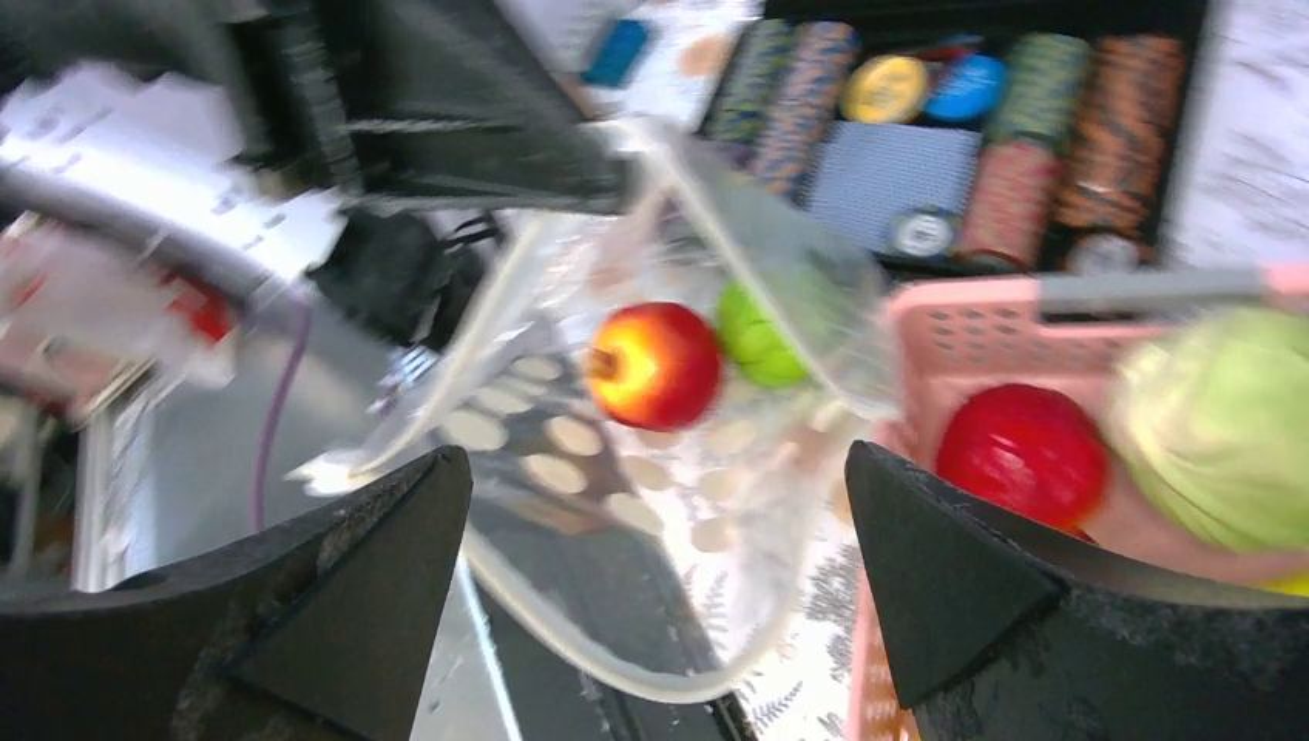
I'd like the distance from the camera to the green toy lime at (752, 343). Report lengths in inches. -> About 13.8in from the camera.
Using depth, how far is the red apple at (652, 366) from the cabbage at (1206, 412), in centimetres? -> Around 22.5cm.
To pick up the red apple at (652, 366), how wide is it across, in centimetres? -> I'd put it at 7.2cm.
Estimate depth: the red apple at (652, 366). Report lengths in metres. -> Approximately 0.335m.
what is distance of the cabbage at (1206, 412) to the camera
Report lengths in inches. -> The cabbage at (1206, 412) sits about 9.5in away.
